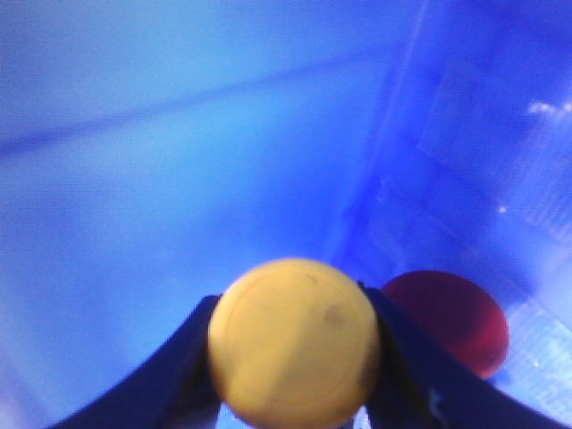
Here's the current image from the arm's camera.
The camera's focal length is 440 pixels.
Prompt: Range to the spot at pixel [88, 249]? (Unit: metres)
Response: I'd say 0.106 metres.

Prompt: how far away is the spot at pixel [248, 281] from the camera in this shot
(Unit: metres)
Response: Roughly 0.097 metres from the viewpoint.

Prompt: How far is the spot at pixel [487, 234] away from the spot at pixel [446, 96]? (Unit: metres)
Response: Straight line: 0.043 metres.

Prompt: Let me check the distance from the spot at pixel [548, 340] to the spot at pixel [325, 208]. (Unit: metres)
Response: Roughly 0.078 metres.

